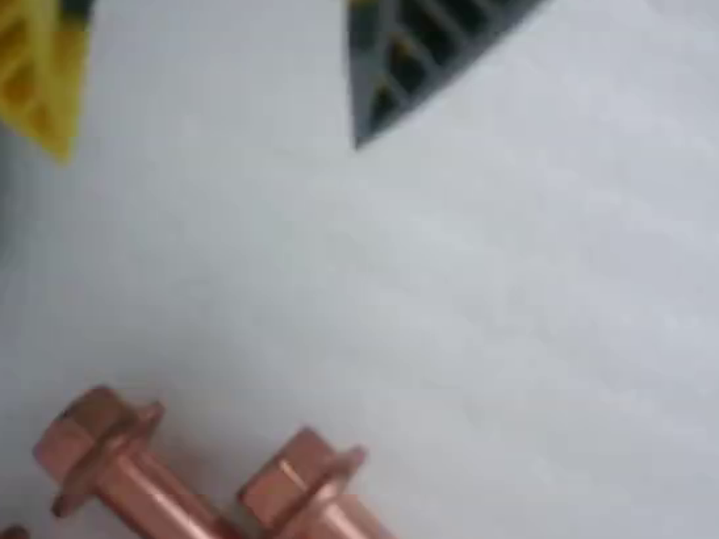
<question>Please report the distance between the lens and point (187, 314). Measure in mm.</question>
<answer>Somewhere near 187mm.</answer>
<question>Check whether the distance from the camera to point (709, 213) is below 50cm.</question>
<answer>Yes.</answer>
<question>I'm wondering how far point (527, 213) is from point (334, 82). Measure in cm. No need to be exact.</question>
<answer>Straight line: 8cm.</answer>
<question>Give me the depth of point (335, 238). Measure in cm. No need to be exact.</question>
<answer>19cm or so.</answer>
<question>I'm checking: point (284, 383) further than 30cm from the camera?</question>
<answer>No.</answer>
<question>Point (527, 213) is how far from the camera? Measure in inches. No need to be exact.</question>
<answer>That's 8in.</answer>
